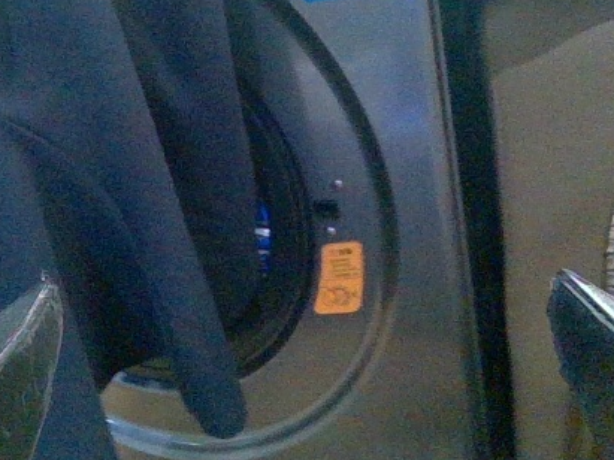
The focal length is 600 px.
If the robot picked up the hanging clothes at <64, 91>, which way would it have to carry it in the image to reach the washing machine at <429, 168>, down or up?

Down.

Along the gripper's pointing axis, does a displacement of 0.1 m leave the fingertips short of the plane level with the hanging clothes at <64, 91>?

Yes.

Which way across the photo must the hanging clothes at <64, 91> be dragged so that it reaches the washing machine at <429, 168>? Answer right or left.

Right.

